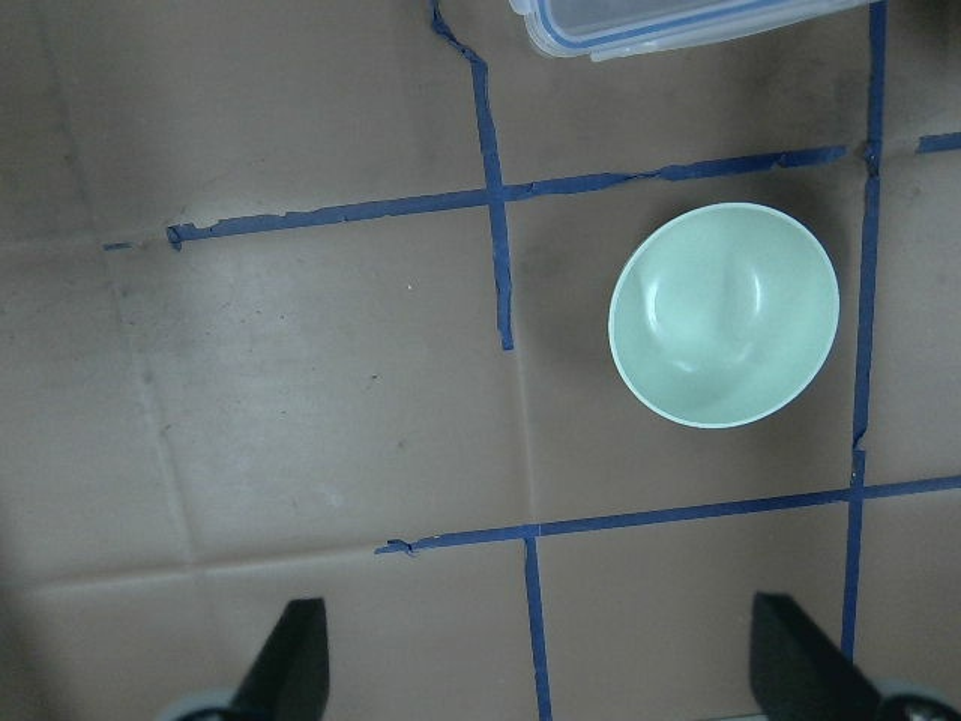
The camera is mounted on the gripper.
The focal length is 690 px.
<question>How far should the fingers shift up or down, in the wrist frame, to be in line with the green bowl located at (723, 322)?
[1] 56 mm up [2] 56 mm down</question>
<answer>1</answer>
<question>Measure the sideways offset of the green bowl from the jaws.
[1] 144 mm to the right [2] 144 mm to the left</question>
<answer>1</answer>
<question>How far ahead along the tool axis is the green bowl from the TCP?
[1] 97 mm [2] 171 mm [3] 302 mm [4] 55 mm</question>
<answer>3</answer>
